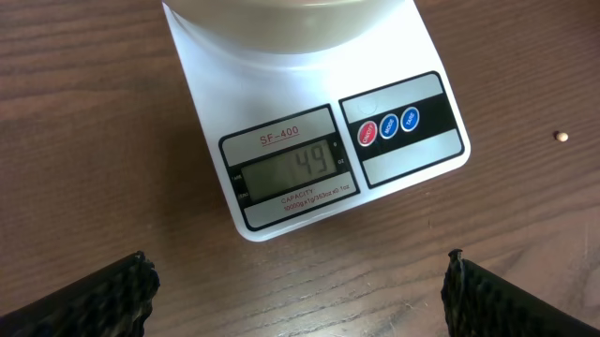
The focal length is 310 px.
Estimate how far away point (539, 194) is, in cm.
20.2
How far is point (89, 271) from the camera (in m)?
0.169
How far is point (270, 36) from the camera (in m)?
0.153
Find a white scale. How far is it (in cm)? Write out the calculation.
Position in the image: (332, 122)
Edges: (201, 126), (434, 49)
Size in pixels = √((434 − 201)² + (126 − 49)²) = 245 px
Real size ≈ 14.7 cm
Depth = focal length × real size ÷ size in pixels = 310 × 14.7 ÷ 245 = 18.6 cm
